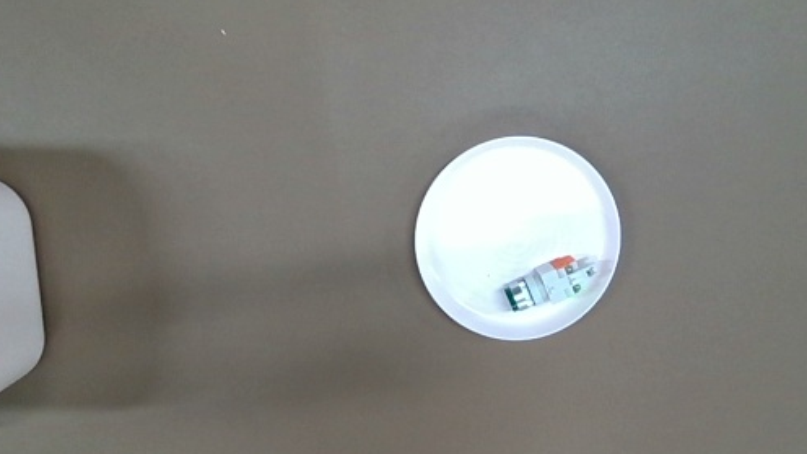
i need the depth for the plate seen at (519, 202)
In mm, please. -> 577 millimetres.
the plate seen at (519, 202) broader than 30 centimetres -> No.
